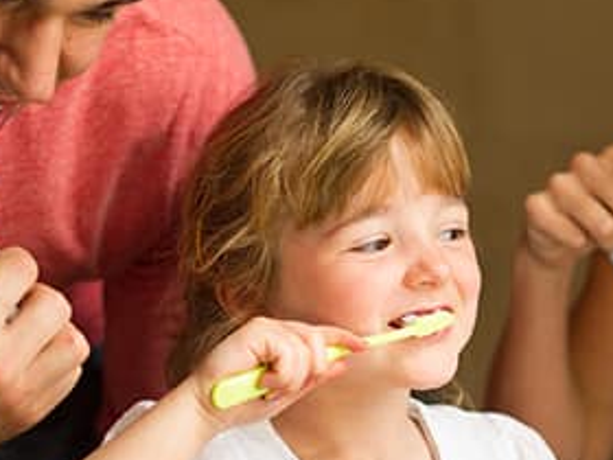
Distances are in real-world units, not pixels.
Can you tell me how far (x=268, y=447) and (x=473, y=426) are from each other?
183 mm

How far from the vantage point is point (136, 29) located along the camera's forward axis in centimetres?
150

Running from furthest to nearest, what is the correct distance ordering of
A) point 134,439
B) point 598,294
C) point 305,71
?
point 598,294, point 305,71, point 134,439

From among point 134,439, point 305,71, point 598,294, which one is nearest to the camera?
point 134,439

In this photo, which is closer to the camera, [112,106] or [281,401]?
[281,401]

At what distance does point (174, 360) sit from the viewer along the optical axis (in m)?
1.47

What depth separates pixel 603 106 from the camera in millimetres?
2318

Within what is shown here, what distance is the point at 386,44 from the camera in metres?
2.37

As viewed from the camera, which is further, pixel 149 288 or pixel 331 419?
pixel 149 288

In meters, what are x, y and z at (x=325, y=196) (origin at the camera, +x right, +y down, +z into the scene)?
(0.01, -0.02, 1.29)

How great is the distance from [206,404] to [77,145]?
0.41m

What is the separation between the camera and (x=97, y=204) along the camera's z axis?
1533mm

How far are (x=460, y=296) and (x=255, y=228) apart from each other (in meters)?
0.15

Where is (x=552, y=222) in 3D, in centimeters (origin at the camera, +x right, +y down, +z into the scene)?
(22, -1, 163)

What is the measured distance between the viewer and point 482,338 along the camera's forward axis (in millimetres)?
2433

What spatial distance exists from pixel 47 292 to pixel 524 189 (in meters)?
1.27

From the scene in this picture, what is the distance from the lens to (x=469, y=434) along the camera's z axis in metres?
1.41

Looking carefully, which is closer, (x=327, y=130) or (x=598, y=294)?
(x=327, y=130)

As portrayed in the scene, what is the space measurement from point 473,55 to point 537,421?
28.6 inches

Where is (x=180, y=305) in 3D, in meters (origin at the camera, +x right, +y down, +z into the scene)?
(-0.11, 0.06, 1.58)

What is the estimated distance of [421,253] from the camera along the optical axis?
1285 mm

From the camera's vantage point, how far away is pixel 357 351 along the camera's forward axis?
1245 millimetres

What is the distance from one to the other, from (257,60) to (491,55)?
1.01ft
